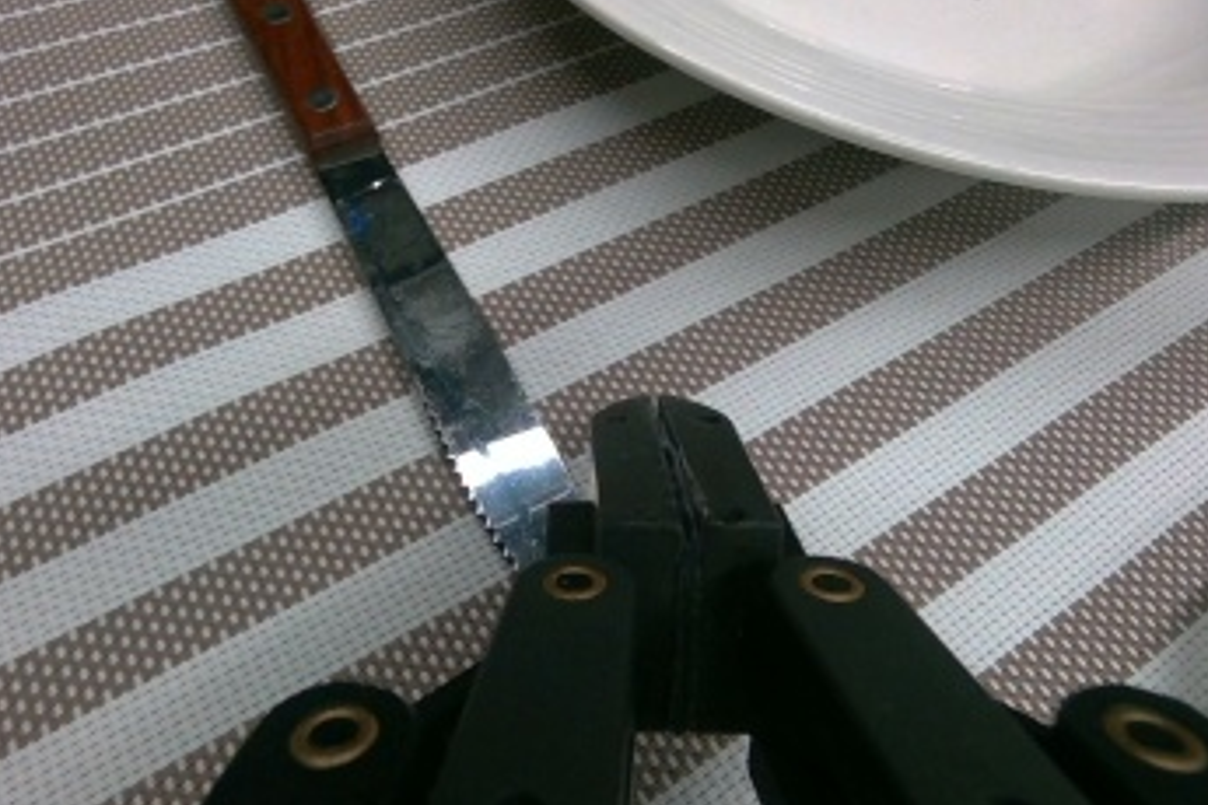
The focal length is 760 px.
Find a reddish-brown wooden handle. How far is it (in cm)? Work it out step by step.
Position in the image: (281, 26)
Edges: (276, 83), (329, 56)
Size in the image = √((329 − 276)² + (83 − 56)²) = 59 px
Real size ≈ 1.1 cm
Distance = focal length × real size ÷ size in the image = 760 × 1.1 ÷ 59 = 14.2 cm
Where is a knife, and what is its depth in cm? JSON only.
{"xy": [491, 435], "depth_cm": 11.6}
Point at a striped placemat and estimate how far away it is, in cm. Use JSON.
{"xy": [1013, 369], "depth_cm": 12.9}
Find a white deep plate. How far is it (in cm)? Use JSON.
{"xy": [1017, 106], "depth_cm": 12.0}
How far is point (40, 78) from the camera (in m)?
0.15
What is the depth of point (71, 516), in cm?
10.9
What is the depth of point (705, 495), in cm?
7.9
